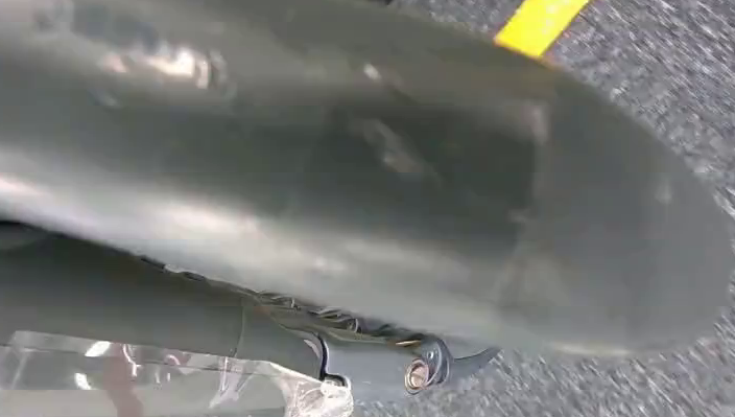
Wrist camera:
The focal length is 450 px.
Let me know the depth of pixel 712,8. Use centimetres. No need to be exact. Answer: 44
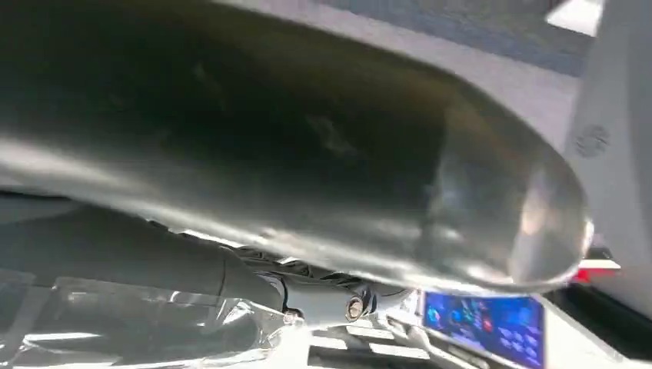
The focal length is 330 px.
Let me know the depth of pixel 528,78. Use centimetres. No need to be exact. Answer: 102
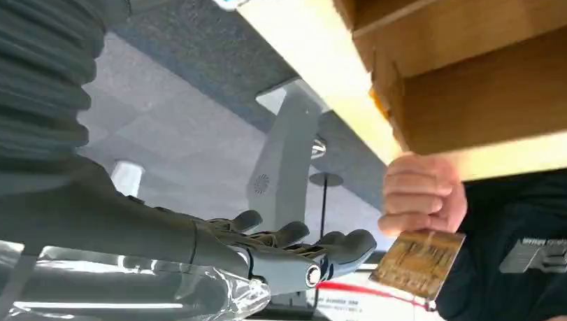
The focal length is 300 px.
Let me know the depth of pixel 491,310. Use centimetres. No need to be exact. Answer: 63
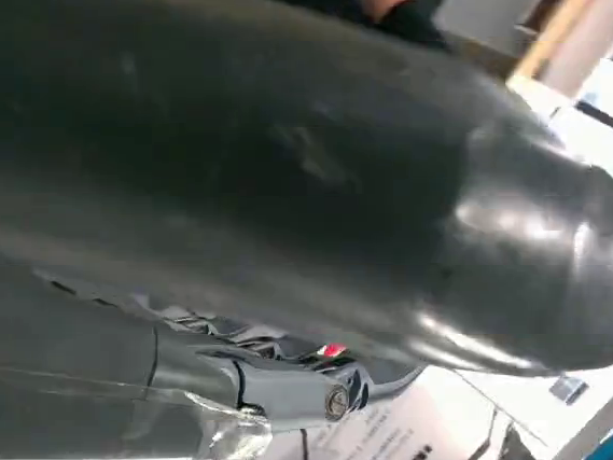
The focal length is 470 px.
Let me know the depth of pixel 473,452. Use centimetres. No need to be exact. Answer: 461
